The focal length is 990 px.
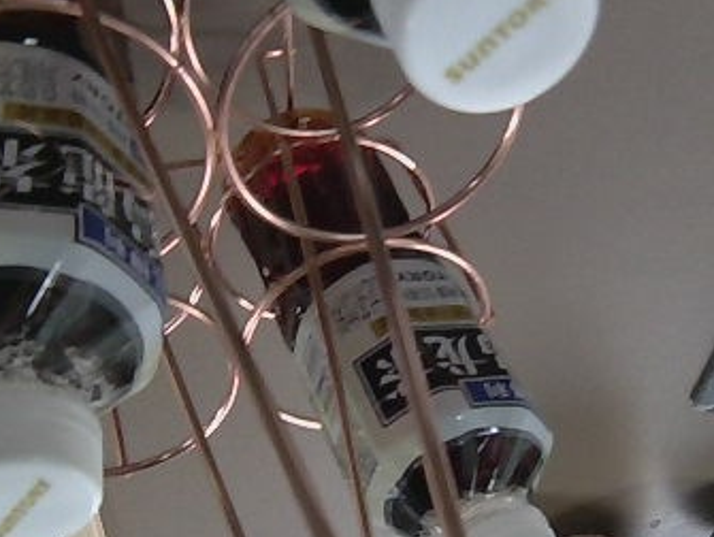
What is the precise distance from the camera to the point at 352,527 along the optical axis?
2.356 ft

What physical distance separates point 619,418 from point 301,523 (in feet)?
0.780

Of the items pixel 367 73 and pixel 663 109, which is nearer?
pixel 367 73

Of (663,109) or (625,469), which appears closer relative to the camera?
(663,109)

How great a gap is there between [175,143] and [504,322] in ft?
0.745

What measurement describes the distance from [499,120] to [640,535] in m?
0.472

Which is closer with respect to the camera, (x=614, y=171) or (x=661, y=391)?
(x=614, y=171)

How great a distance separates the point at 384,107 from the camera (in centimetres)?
43.0

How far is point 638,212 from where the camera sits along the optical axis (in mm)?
532

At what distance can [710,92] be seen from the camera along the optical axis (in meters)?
0.481

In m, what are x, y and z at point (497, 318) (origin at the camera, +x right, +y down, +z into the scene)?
(0.083, 0.029, 0.578)

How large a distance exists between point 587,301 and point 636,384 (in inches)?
4.01

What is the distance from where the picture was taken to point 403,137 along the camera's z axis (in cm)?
47.4

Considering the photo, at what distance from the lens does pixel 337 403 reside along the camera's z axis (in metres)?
0.302

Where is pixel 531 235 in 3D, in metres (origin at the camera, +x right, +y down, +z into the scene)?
(0.094, -0.018, 0.533)

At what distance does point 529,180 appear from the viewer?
50.4 cm

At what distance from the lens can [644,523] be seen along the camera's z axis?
0.785 metres

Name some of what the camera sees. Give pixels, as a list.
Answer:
- bottles [7, 312]
